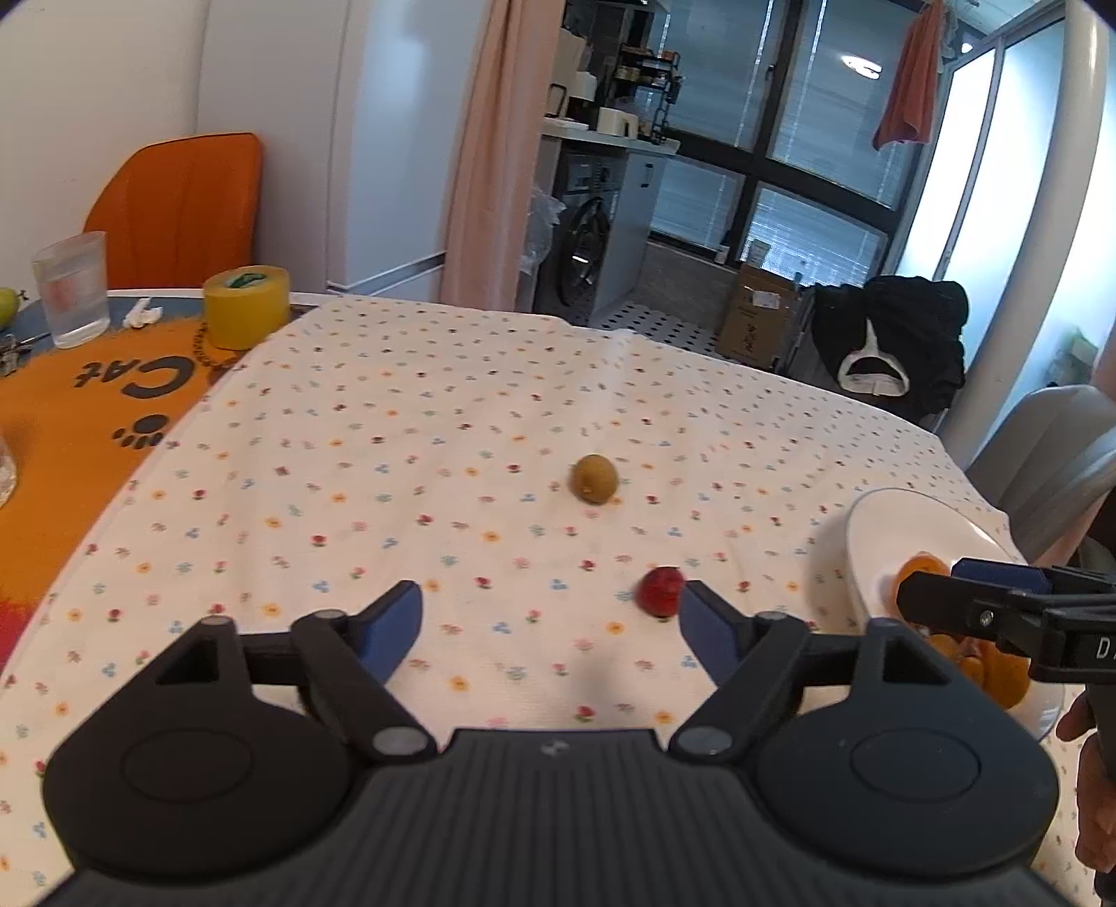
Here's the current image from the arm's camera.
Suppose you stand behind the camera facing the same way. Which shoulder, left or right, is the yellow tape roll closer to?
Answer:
left
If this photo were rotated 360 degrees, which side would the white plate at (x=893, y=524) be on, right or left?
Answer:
right
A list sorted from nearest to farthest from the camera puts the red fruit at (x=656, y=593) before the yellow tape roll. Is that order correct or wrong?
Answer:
correct
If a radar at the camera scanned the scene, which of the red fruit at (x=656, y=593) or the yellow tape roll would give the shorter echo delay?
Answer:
the red fruit
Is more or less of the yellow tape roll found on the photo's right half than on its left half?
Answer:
less
